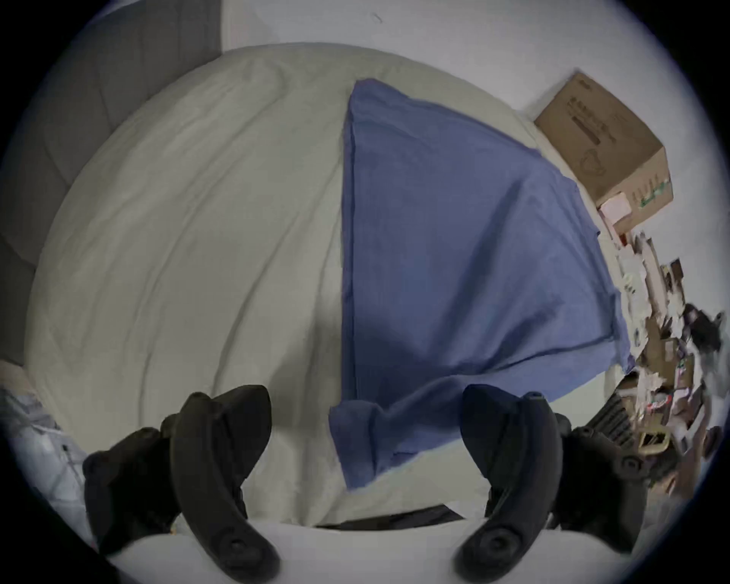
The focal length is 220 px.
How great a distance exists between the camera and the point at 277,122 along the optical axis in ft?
0.55

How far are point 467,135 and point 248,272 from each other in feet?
1.09

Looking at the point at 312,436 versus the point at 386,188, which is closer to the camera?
the point at 312,436

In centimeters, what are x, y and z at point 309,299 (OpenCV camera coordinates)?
(-3.3, 0.4, 12.3)

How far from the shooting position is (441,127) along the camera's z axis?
0.739ft

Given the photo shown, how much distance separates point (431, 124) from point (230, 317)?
30.9 centimetres

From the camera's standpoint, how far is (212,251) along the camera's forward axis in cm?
11.7

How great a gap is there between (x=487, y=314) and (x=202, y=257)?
202 mm

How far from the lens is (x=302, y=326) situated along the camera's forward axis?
11.9 cm

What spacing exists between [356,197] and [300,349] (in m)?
0.12

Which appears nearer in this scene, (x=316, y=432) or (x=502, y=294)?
(x=316, y=432)

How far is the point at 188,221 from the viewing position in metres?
0.12

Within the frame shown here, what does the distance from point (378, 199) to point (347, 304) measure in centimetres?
8.6

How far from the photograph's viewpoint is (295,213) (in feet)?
0.45

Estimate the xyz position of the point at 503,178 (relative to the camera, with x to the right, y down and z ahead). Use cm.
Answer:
(17.8, -14.8, 21.6)

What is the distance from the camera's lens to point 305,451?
9.7cm

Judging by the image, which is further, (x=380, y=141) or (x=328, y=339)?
(x=380, y=141)

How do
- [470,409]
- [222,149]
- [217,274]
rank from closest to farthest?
[470,409] < [217,274] < [222,149]

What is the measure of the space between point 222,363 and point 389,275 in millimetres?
116

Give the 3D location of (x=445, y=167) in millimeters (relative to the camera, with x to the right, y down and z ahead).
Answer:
(83, -130, 190)

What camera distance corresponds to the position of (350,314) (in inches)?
5.05

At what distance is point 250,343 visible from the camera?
4.27 inches

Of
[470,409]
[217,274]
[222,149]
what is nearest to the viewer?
[470,409]
